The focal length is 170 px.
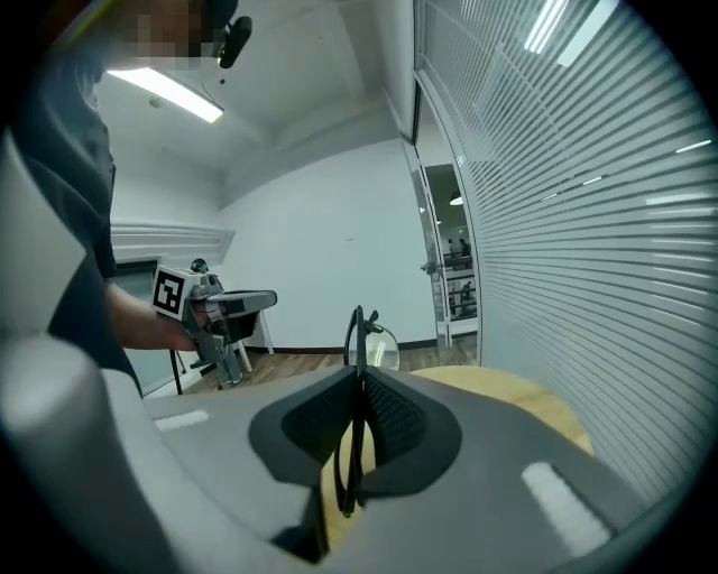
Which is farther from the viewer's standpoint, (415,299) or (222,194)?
(222,194)

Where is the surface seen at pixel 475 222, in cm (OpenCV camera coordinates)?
(57.0, -30.3, 71.6)

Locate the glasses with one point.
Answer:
[359,335]

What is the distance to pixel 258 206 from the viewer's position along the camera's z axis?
2.083 metres

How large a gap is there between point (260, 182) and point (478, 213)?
2.669m

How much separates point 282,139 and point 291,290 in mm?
2198

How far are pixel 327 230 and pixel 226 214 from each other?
195.6 cm

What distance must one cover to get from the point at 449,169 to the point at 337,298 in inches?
81.50

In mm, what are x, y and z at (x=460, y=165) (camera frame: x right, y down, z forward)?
(510, -600, 680)

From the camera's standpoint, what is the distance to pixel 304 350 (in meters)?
2.213

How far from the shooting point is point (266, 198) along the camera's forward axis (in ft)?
6.681

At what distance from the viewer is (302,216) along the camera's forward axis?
193.9 centimetres

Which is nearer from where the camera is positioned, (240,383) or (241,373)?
(240,383)

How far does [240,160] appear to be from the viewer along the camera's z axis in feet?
6.846

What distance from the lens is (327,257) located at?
6.350ft

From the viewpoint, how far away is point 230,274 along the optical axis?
238.0cm

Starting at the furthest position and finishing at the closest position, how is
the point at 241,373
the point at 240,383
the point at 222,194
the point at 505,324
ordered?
the point at 222,194
the point at 241,373
the point at 240,383
the point at 505,324

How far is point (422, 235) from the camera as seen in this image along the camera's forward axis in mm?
1667
